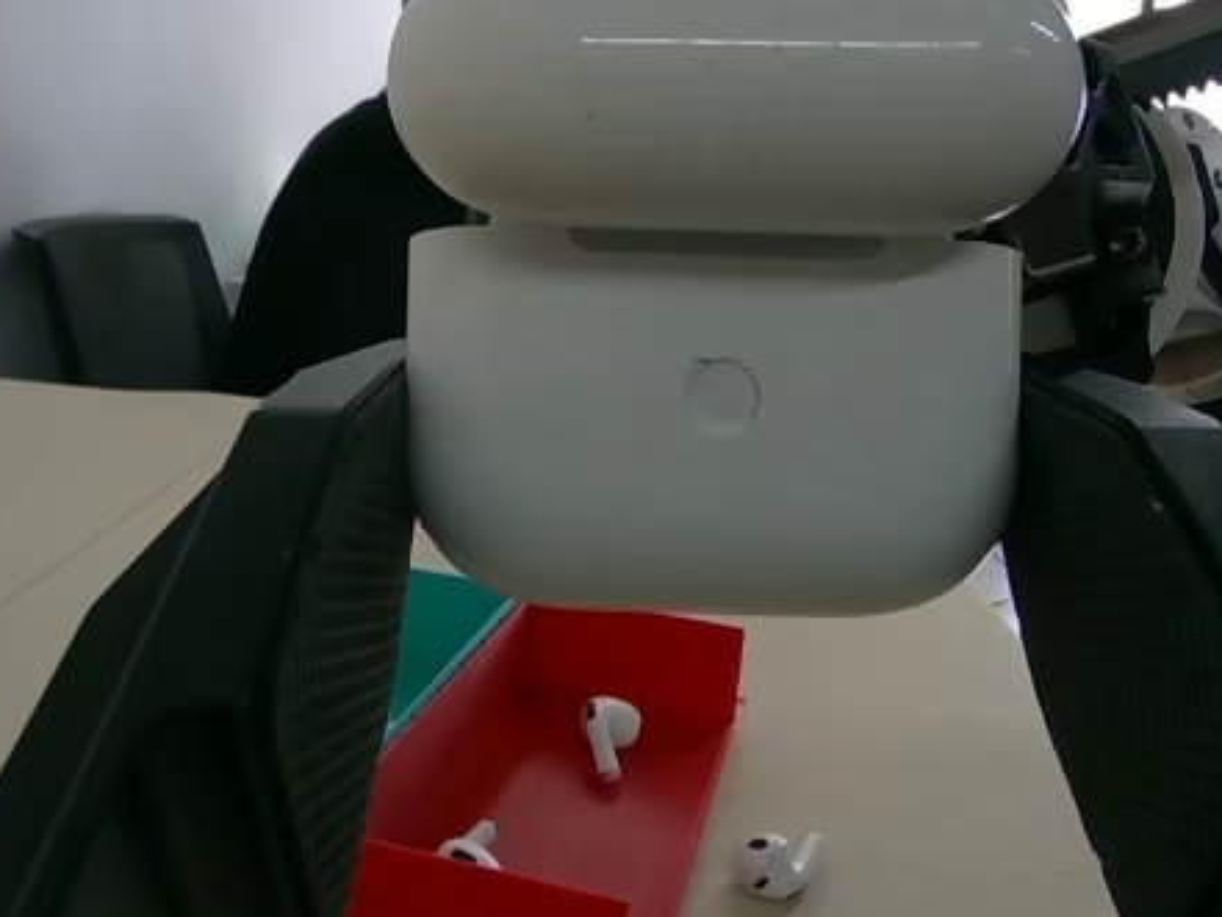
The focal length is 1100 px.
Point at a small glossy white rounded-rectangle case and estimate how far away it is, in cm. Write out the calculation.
Pixel: (716, 403)
Endpoints: (411, 275), (1018, 282)
Size in the image = √((1018 − 411)² + (282 − 275)²) = 607 px
True size ≈ 5.0 cm
Depth = focal length × true size / size in the image = 1100 × 5.0 / 607 = 9.1 cm
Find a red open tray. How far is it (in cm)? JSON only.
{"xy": [574, 754], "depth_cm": 34.5}
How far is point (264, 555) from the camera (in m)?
0.065
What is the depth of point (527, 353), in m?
0.087
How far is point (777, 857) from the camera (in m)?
0.294
